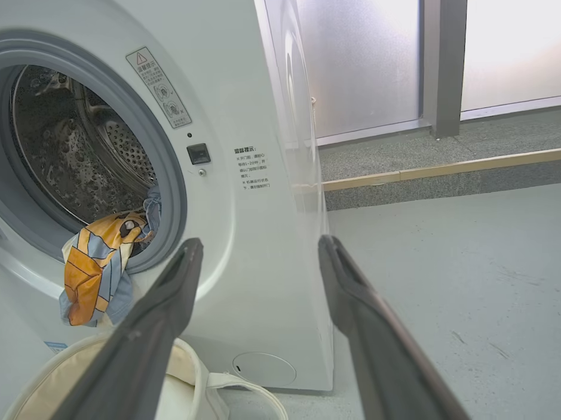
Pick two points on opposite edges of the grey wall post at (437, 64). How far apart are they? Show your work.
True span ≈ 14.0 cm
Endpoints: (422, 64), (463, 64)
Span in the image = 463 − 422 = 41 px
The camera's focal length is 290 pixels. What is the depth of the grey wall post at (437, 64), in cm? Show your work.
Distance from the camera = focal length × true span ÷ span in the image = 290 × 14.0 ÷ 41 = 99.0 cm
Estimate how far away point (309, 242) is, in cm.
37.9
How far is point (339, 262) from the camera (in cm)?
8.8
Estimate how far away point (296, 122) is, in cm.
39.1
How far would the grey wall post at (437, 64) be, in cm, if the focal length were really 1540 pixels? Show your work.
Distance from the camera = focal length × true span ÷ span in the image = 1540 × 14.0 ÷ 41 = 525.9 cm
